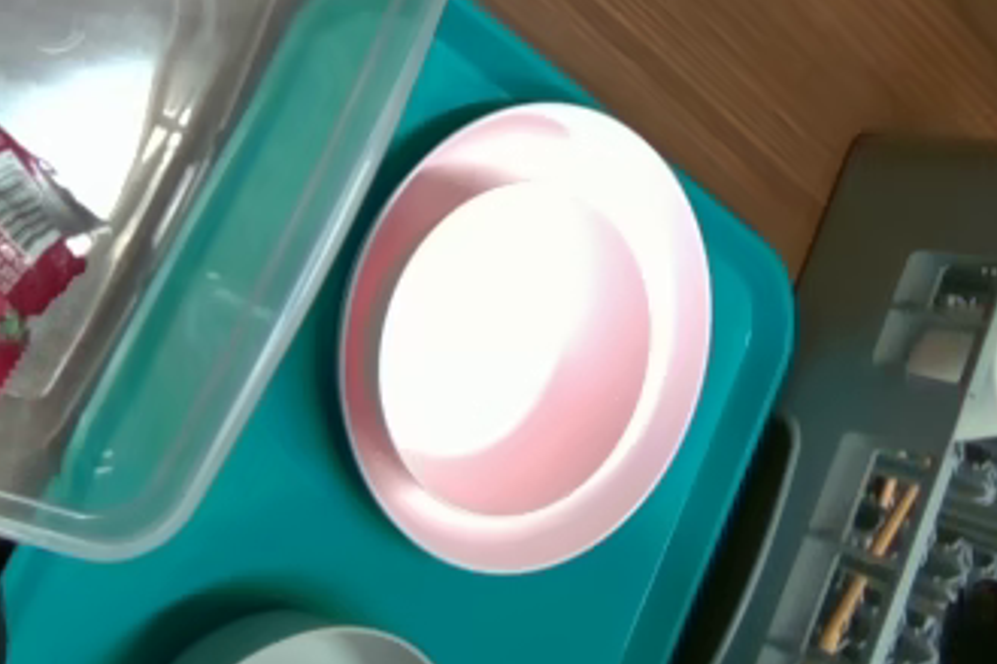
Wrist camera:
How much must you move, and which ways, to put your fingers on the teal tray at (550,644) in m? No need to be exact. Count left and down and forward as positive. (-0.03, 0.27, 0.25)
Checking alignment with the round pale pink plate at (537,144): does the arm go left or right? right
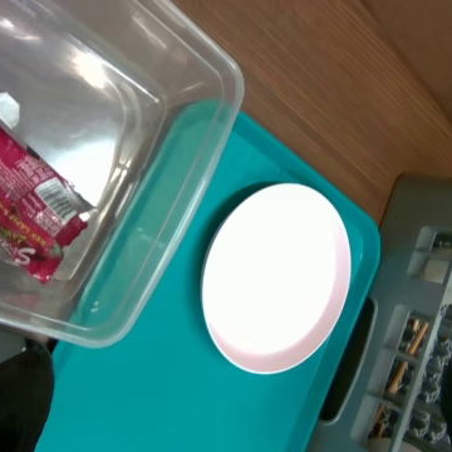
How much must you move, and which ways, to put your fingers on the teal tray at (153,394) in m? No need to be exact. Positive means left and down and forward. (0.08, 0.21, 0.18)
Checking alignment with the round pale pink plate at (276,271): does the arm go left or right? right
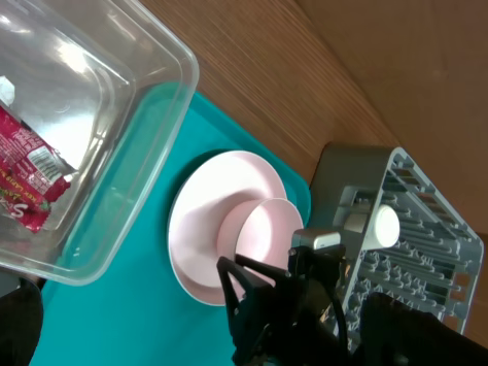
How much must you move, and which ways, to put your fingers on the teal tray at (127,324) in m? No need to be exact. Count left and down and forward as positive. (0.08, 0.21, 0.18)
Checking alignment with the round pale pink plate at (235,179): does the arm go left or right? right
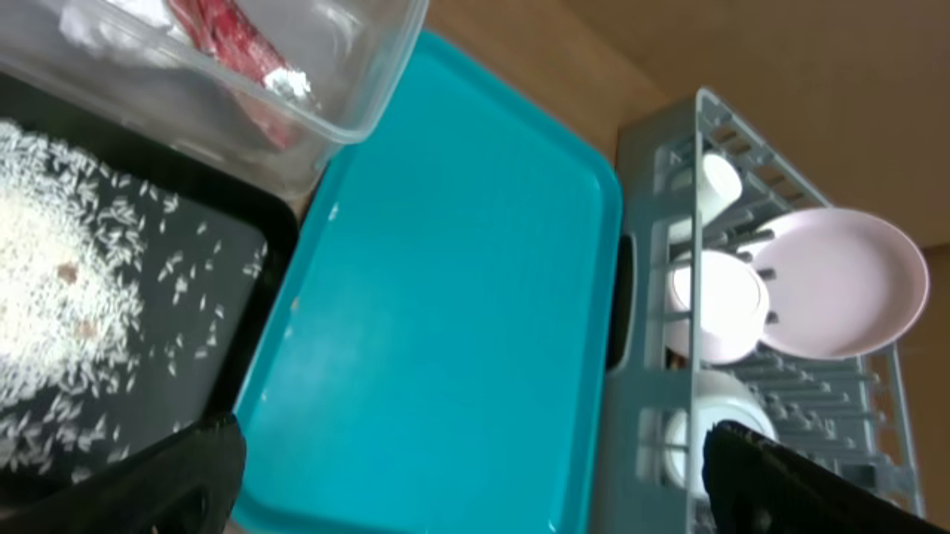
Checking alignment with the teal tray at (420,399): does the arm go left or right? left
